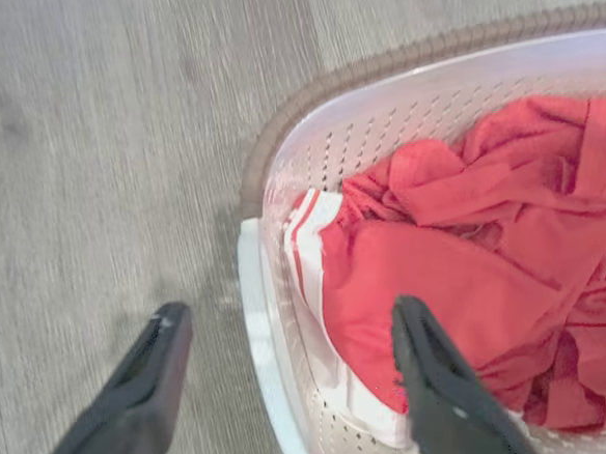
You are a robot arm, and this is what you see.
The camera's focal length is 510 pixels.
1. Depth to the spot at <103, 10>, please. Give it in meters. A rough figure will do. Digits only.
0.40
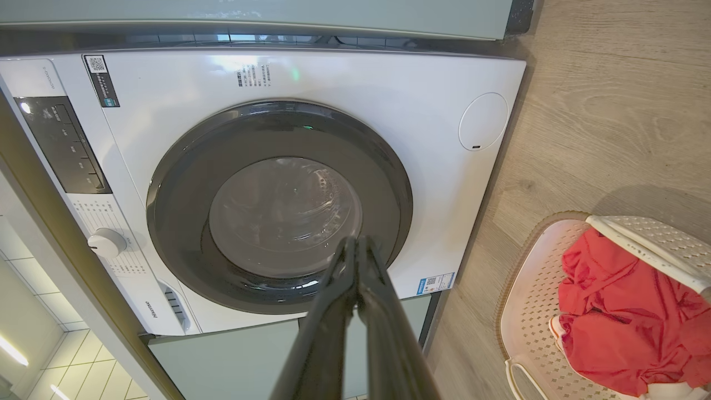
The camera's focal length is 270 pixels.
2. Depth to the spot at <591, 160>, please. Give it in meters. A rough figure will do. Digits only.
0.43
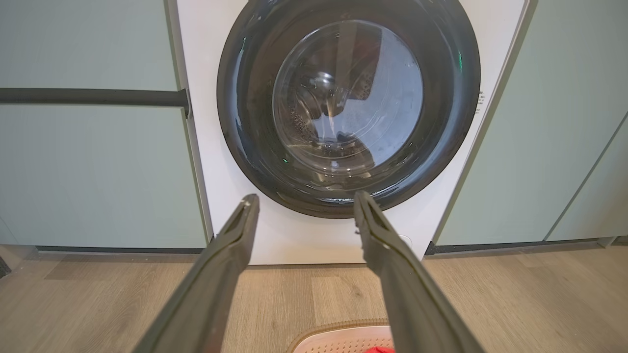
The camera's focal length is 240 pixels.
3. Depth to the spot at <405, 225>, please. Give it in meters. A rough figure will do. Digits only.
0.65
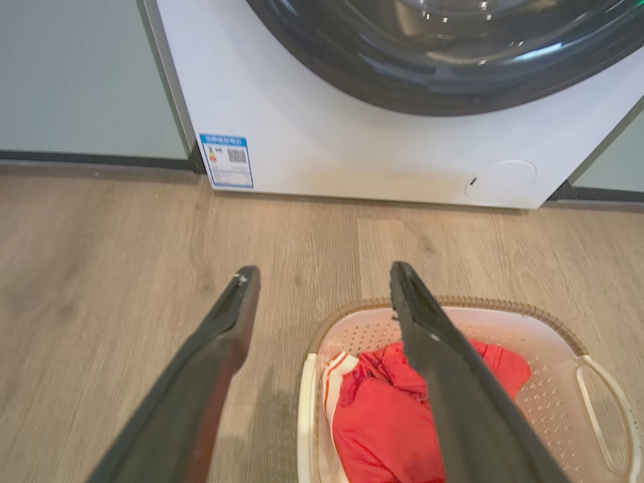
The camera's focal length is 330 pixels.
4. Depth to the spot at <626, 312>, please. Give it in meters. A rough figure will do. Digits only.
0.53
